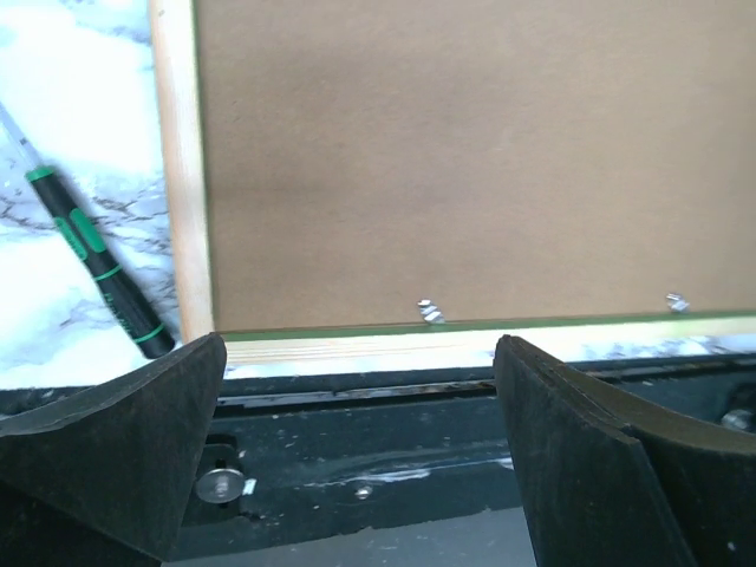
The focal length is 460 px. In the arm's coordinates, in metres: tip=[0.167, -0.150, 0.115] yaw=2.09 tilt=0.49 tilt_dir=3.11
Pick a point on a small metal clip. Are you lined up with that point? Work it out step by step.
Small metal clip: at (431, 313)
Going straight down, the gripper lands at: (315, 238)
Error right in the picture ≈ 0.067 m
Error up in the picture ≈ -0.054 m
Picture right, in the arm's axes = (cos(yaw), sin(yaw)) = (cos(2.09), sin(2.09)) = (-0.496, 0.868)
Picture up, in the arm's axes = (-sin(yaw), cos(yaw)) = (-0.868, -0.496)
Move = error right * picture right + error up * picture up = 0.067 * (-0.496, 0.868) + (-0.054) * (-0.868, -0.496) = (0.014, 0.085) m
Goal = tip + move = (0.167, -0.150) + (0.014, 0.085) = (0.181, -0.065) m
Length of the move = sqrt(0.014^2 + 0.085^2) = 0.086 m
Lined up (within 0.02 m)? 0.086 >= 0.02, so no
